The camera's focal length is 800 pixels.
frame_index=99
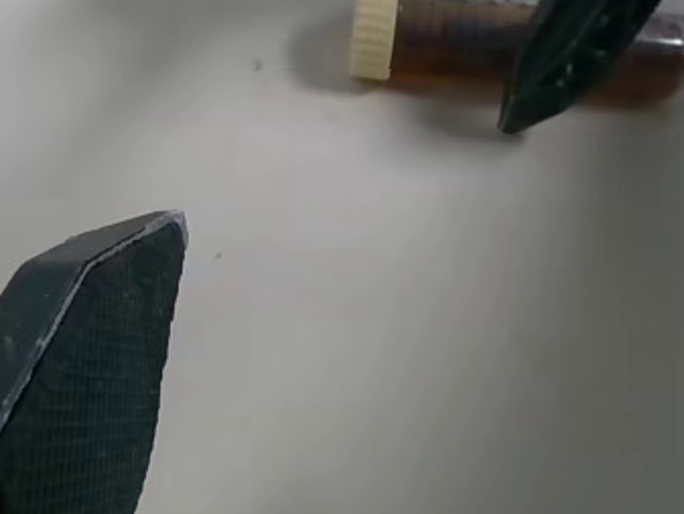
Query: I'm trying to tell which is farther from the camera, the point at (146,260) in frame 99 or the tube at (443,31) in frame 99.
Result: tube at (443,31) in frame 99
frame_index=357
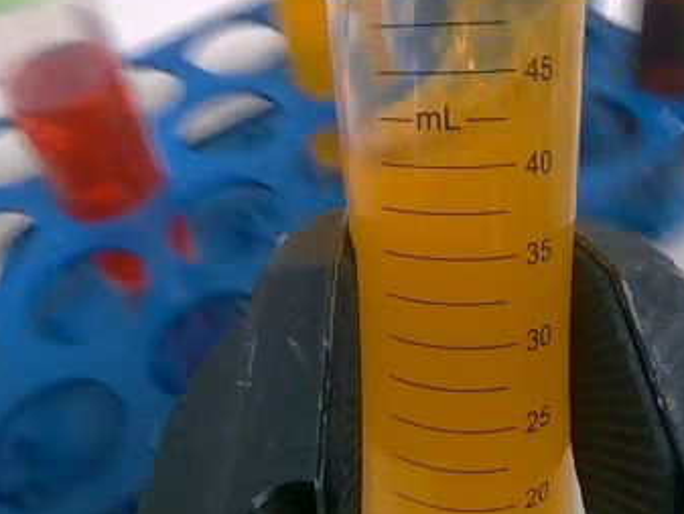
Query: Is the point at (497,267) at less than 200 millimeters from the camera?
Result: yes
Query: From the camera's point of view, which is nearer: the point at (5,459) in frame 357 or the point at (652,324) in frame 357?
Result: point at (652,324) in frame 357
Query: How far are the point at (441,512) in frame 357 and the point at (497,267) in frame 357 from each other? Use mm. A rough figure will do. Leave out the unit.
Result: 30
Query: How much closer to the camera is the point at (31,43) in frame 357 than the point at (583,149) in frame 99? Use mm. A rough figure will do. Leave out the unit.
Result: 47
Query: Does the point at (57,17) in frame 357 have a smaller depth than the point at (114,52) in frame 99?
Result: yes
